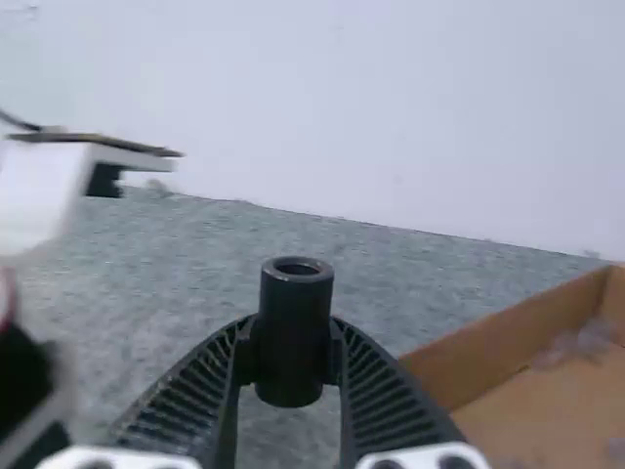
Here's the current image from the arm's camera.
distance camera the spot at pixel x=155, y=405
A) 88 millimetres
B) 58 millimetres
A
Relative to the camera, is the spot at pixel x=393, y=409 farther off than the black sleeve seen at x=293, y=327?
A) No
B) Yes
A
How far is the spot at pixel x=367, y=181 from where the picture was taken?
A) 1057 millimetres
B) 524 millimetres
B
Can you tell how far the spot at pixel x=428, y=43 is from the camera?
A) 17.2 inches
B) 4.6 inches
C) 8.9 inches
A
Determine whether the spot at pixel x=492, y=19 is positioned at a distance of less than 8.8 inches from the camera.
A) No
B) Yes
A
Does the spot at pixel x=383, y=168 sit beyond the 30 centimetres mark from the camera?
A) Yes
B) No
A
